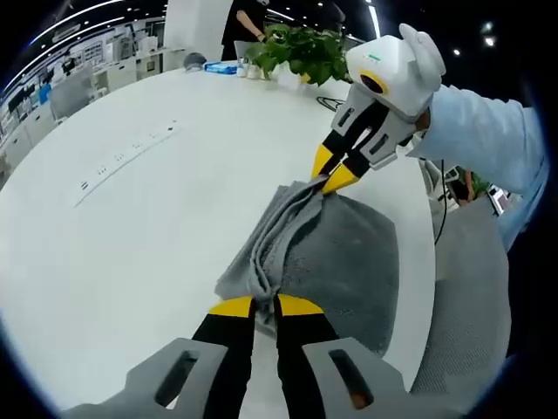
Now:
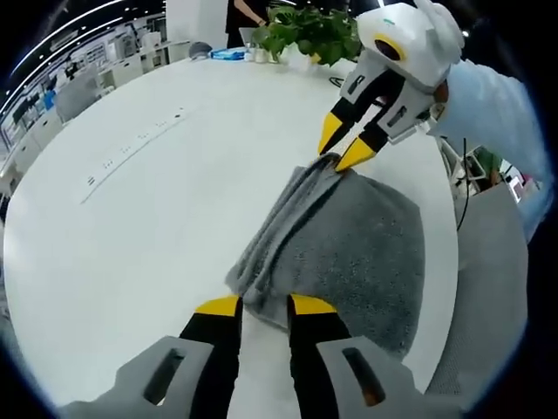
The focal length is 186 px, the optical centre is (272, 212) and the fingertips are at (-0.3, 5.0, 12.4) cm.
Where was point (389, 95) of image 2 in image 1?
[374, 125]
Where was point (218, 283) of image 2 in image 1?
[208, 291]
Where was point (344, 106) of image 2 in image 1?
[335, 138]
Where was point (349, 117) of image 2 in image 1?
[339, 149]
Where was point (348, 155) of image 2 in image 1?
[332, 180]
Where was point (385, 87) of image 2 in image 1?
[372, 119]
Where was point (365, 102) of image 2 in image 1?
[354, 134]
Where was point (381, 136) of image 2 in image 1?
[363, 162]
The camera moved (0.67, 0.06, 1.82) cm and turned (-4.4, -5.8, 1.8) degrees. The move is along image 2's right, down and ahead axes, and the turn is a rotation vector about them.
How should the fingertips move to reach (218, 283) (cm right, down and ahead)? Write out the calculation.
Same point in image 1: (208, 291)
Lens distortion: too large to triangulate
Depth by eye ~ 15.3 cm
Right of the camera ~ -4.9 cm
Down from the camera ~ 6.3 cm
Offset = (right, down, depth) - fingertips = (-4.9, 6.3, 15.3) - (-0.3, 5.0, 12.4) = (-4.6, 1.3, 2.9) cm
Between the fingers? no
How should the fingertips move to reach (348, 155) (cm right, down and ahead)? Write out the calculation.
Same point in image 1: (332, 180)
Lens distortion: small
Without the rotation = (332, 180) rotated by (4.4, 5.8, -1.8) degrees = (353, 161)
Parallax in y = 161 - 155 = 6 px, too small to triangulate
Depth by eye ~ 16.8 cm
Right of the camera ~ 7.6 cm
Down from the camera ~ -5.7 cm
Offset = (right, down, depth) - fingertips = (7.6, -5.7, 16.8) - (-0.3, 5.0, 12.4) = (7.9, -10.7, 4.4) cm
Between the fingers? no
